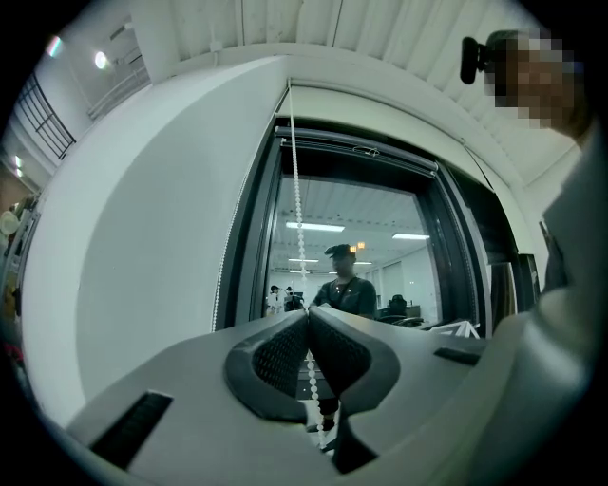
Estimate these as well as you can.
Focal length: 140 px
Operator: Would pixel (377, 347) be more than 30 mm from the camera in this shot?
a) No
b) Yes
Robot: b) Yes
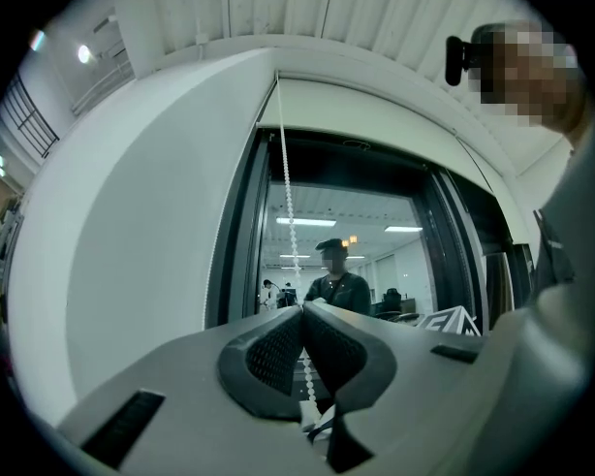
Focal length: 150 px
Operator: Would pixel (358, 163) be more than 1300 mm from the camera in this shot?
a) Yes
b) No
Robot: b) No
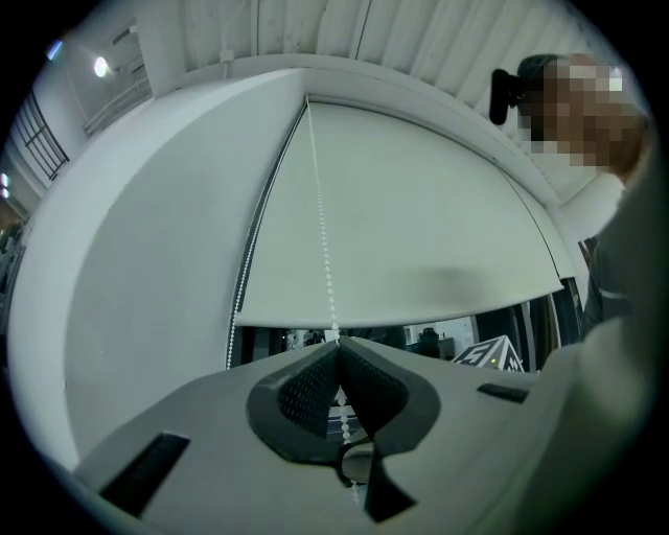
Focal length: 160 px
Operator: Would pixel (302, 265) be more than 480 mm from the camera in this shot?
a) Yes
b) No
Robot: b) No
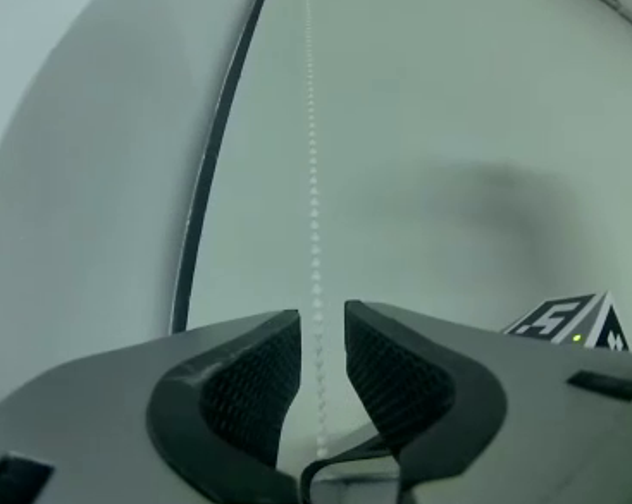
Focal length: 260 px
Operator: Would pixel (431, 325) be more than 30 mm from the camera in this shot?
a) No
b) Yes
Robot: b) Yes
